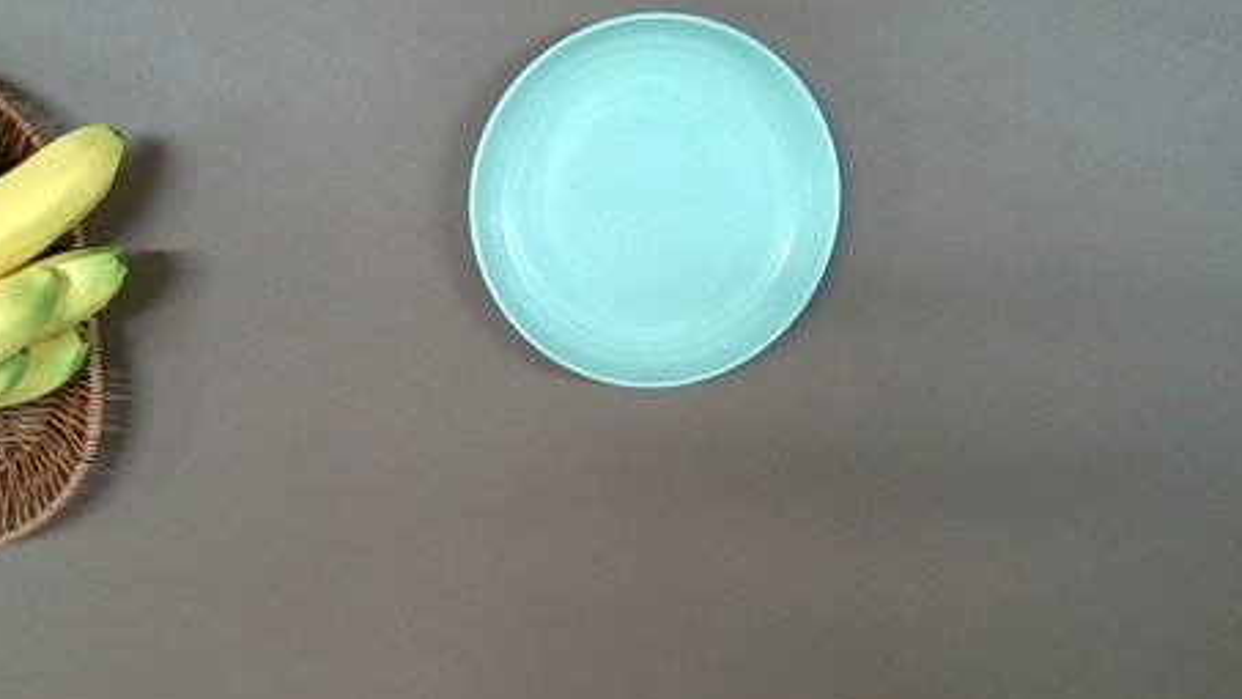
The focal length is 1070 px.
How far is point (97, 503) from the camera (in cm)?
64.0
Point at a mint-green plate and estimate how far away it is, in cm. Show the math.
Location: (653, 193)
Edge pixels: (653, 15), (653, 387)
Apparent size = 387 − 15 = 372 px
Physical size ≈ 19.8 cm
Distance = focal length × physical size ÷ apparent size = 1070 × 19.8 ÷ 372 = 57.0 cm
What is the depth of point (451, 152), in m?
0.589
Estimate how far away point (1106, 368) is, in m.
0.612
